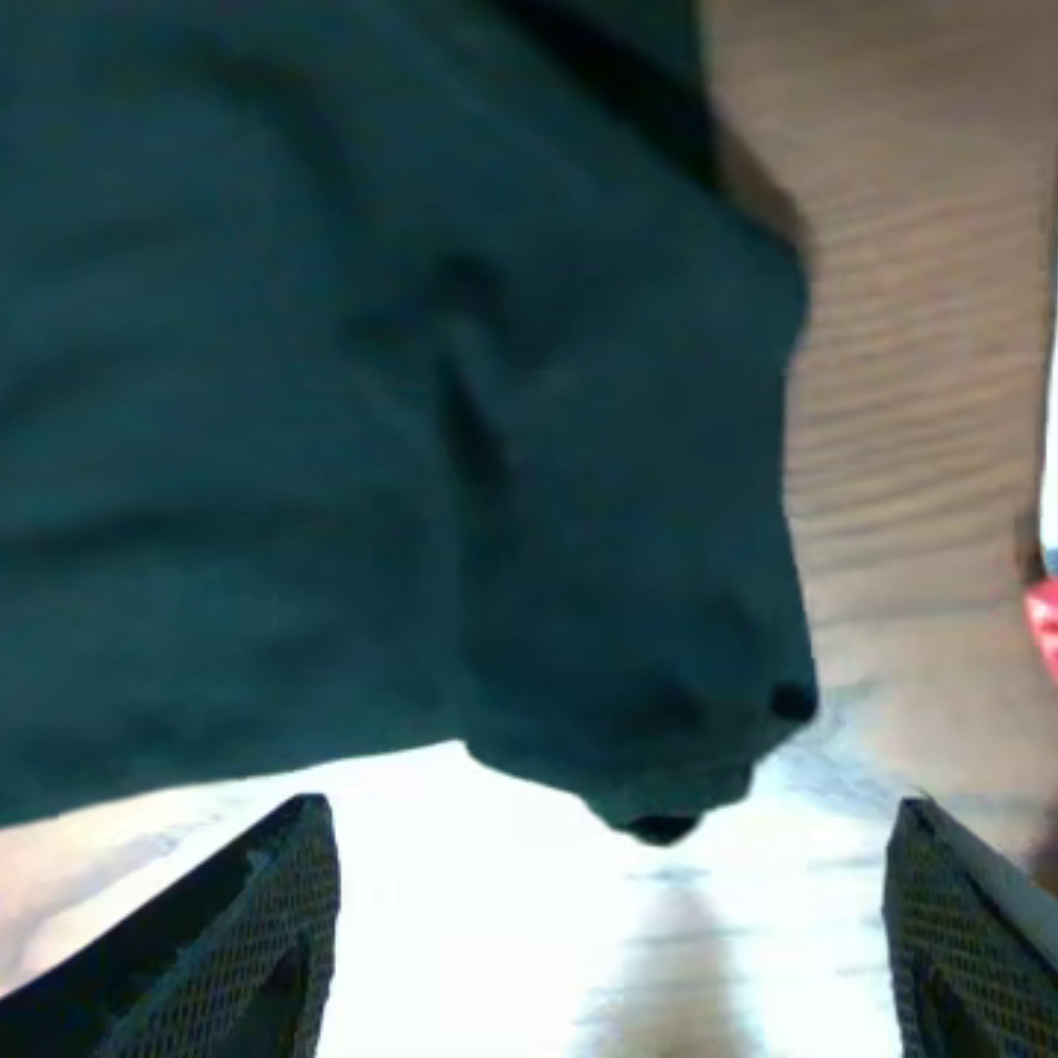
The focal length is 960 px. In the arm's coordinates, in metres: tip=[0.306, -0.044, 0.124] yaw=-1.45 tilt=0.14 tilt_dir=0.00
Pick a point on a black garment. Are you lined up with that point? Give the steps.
Black garment: pixel (242, 318)
Spot straight below the gripper: (607, 511)
Offset right in the image ≈ -0.082 m
Offset up in the image ≈ 0.044 m
Image right, in the arm's axes = (cos(yaw), sin(yaw)) = (cos(-1.45), sin(-1.45)) = (0.121, -0.993)
Image up, in the arm's axes = (-sin(yaw), cos(yaw)) = (0.993, 0.121)
Move = offset right × image right + offset up × image up = -0.082 × (0.121, -0.993) + 0.044 × (0.993, 0.121) = (0.034, 0.087) m
Target = tip + move = (0.306, -0.044) + (0.034, 0.087) = (0.340, 0.043) m
Distance to move = √(0.034² + 0.087²) = 0.093 m
Lined up (within 0.02 m)? 0.093 ≥ 0.02, so no
